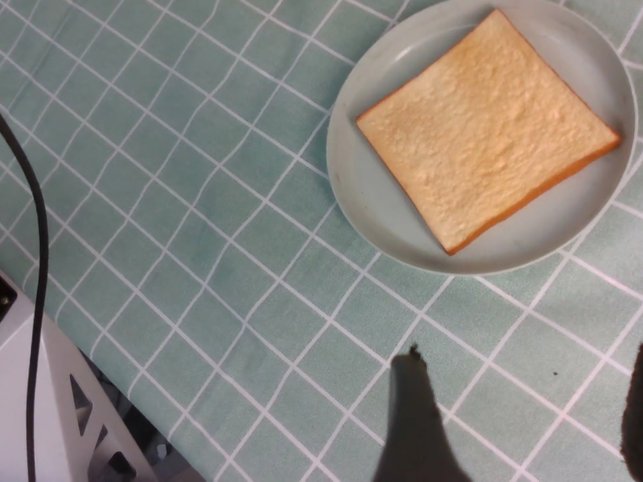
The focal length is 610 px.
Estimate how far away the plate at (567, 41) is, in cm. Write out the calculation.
Actual size ≈ 18.8 cm
Opposite edges: (327, 137), (635, 137)
Size in pixels = 635 - 327 = 308 px
Distance = focal length * actual size / size in pixels = 610 * 18.8 / 308 = 37.2 cm
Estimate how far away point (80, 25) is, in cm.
57.5
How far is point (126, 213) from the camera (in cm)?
50.1
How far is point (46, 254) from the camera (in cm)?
50.1
